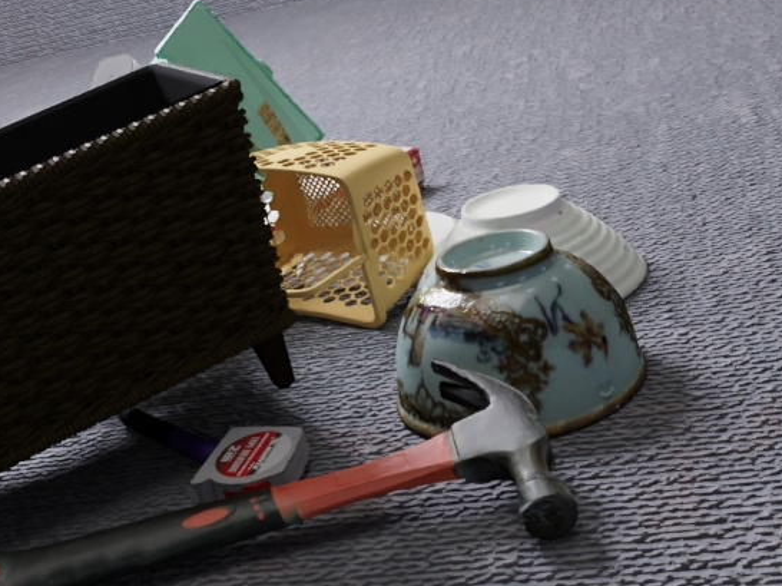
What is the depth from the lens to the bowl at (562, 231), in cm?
98.1
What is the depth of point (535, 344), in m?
0.773
